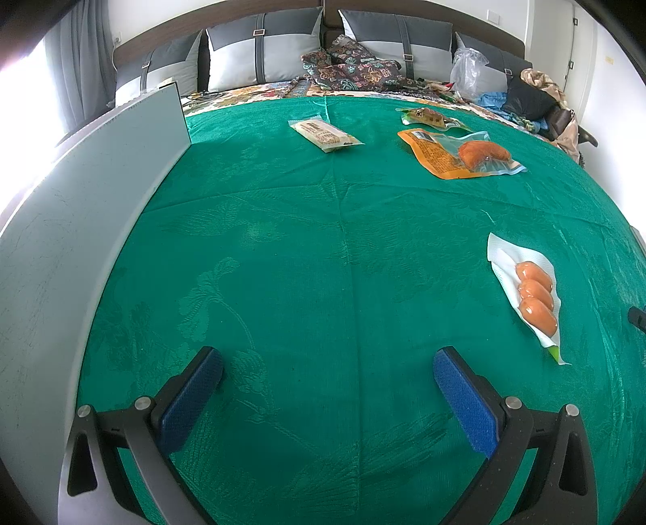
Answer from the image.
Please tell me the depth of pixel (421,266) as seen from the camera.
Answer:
Approximately 138 mm
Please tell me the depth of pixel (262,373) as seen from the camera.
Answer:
Approximately 103 mm
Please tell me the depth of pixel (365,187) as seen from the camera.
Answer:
Approximately 184 mm
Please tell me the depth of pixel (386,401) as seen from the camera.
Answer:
Approximately 95 mm
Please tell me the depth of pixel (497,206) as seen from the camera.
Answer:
Approximately 178 mm
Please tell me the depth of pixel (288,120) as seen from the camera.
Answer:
Approximately 289 mm
